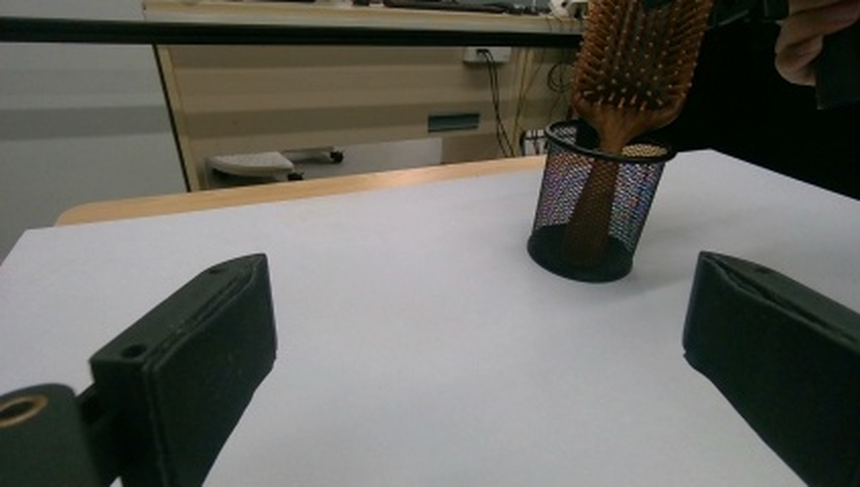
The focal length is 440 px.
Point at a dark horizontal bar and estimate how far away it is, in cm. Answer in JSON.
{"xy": [23, 29], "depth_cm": 78.4}
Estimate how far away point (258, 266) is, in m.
0.085
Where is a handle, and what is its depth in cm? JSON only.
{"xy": [836, 65], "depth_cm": 27.3}
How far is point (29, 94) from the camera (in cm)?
103.8
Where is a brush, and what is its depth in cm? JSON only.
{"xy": [633, 67], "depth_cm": 30.7}
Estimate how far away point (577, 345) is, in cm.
26.1
